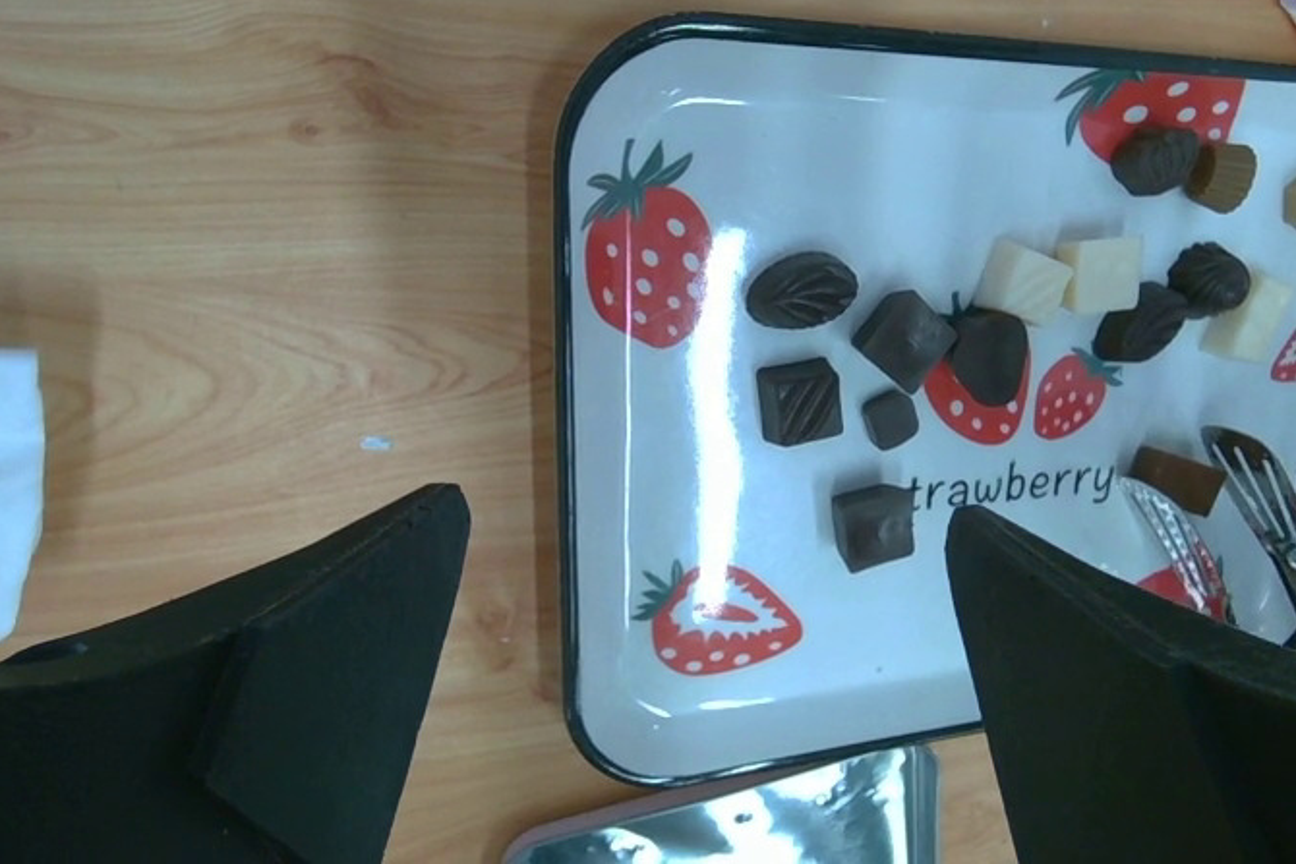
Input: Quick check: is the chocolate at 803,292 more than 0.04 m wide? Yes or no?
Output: no
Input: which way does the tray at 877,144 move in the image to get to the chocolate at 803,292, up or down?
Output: down
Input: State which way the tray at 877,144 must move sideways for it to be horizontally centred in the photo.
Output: left
